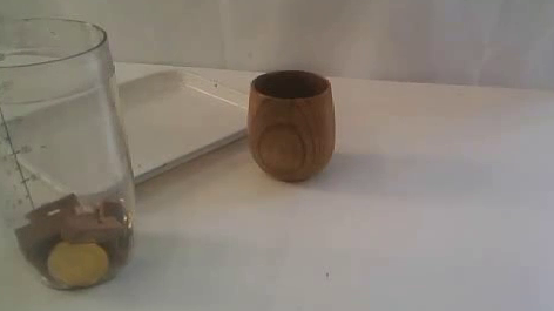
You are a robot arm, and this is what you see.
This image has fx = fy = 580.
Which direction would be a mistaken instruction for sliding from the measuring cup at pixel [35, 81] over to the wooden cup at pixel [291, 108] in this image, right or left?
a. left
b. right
a.
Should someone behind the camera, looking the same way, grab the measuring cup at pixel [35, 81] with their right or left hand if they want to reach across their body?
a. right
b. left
a.
